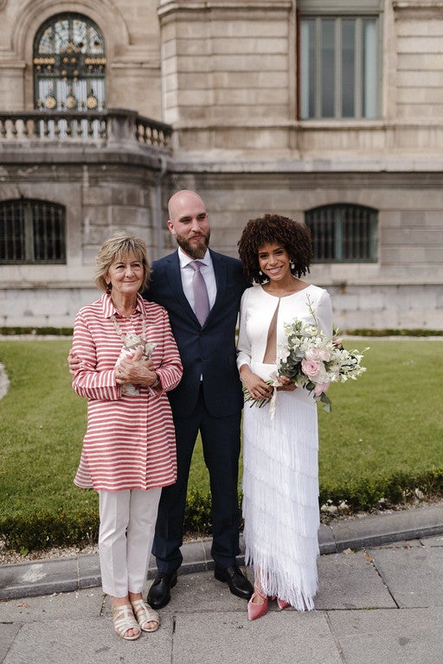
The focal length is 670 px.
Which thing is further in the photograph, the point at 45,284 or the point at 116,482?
the point at 45,284

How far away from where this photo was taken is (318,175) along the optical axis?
1944cm

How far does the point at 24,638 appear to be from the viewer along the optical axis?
392 cm

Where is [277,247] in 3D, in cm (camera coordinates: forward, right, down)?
(430, 36, -54)

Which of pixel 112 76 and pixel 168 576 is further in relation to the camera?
pixel 112 76

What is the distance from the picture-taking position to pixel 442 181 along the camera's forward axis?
1959cm

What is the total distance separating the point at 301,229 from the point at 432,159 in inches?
652

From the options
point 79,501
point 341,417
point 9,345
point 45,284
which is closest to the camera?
point 79,501

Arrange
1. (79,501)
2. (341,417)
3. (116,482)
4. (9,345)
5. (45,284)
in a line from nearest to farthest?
(116,482) → (79,501) → (341,417) → (9,345) → (45,284)

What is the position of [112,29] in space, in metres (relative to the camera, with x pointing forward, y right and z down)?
(20.67, -3.39, -9.38)

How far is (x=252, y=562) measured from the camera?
4770 millimetres

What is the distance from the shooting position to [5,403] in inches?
350

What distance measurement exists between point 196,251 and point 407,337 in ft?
43.8

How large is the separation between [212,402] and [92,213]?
14513mm

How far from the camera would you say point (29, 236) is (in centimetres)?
1866

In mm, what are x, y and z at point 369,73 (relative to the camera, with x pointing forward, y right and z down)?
(20188, 4468, -7823)

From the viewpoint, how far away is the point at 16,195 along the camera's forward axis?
18.0 metres

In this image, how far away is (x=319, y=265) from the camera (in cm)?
1977

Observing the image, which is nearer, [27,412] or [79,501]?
[79,501]

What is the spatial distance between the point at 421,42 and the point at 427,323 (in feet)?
27.0

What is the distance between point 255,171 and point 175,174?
7.60 ft

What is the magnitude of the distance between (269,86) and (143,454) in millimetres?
17246

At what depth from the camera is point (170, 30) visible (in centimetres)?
1938
